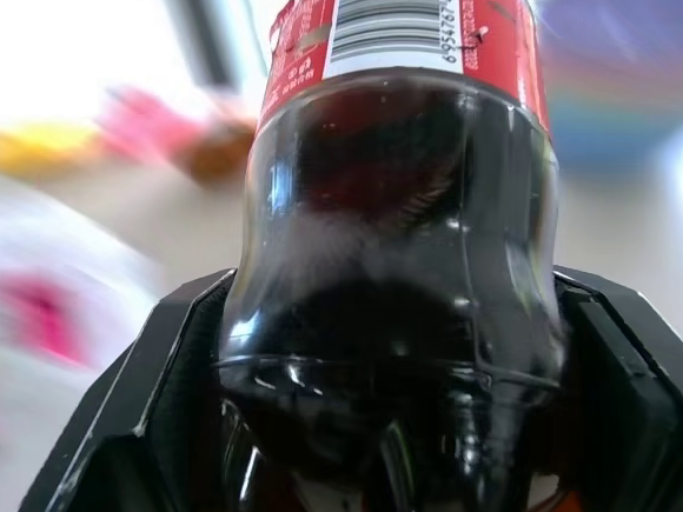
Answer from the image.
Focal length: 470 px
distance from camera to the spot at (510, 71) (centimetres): 7.2
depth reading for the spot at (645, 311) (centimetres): 6.8
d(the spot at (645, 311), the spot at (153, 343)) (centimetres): 7.1
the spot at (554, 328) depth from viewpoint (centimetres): 6.6
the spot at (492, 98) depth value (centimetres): 6.8
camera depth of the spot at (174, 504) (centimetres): 6.1
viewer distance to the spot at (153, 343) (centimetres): 6.5
